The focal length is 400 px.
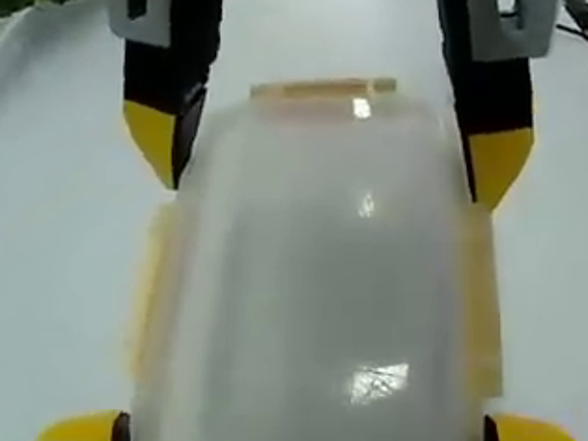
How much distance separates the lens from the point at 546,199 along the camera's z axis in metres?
0.19

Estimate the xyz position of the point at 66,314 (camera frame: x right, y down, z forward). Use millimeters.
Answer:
(-144, 57, 214)

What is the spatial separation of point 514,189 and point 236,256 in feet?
0.50

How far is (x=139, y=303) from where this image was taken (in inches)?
8.16

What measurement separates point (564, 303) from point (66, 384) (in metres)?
0.28

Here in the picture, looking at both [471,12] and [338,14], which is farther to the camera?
[338,14]

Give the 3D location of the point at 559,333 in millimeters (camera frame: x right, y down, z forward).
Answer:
(128, 54, 155)

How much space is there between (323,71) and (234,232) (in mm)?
153

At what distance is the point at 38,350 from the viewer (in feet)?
0.68

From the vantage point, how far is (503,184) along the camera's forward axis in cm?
11.0

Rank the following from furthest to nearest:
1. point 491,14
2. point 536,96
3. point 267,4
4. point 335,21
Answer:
point 267,4
point 335,21
point 536,96
point 491,14

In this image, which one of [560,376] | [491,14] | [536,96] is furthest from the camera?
[536,96]

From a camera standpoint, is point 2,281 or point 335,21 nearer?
point 2,281

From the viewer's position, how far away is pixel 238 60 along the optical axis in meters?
0.29

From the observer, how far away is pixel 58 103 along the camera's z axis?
32.9cm

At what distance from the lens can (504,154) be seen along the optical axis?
0.10 m

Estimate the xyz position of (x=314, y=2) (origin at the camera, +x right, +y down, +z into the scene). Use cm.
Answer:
(1.5, -19.4, 31.5)

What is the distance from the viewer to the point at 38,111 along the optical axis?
33.4 cm

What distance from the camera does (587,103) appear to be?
0.700 ft

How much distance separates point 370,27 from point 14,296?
338mm

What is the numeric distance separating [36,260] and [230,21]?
25.7 centimetres

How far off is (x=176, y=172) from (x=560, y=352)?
189mm

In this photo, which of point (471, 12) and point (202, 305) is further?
point (202, 305)
